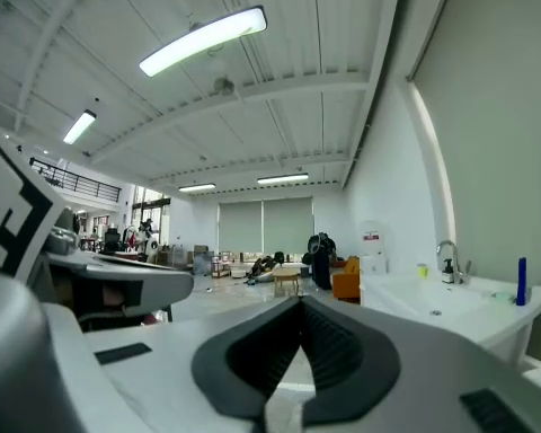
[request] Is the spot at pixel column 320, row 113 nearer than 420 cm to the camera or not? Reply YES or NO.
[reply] YES
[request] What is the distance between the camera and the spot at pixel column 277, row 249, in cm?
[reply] That's 564 cm.
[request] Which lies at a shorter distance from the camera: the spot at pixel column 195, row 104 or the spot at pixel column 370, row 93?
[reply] That would be the spot at pixel column 370, row 93.
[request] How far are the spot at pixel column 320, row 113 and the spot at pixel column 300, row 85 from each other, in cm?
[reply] My estimate is 77 cm.
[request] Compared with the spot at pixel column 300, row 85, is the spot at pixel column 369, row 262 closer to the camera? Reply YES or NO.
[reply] NO
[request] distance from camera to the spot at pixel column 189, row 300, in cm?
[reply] Approximately 327 cm.
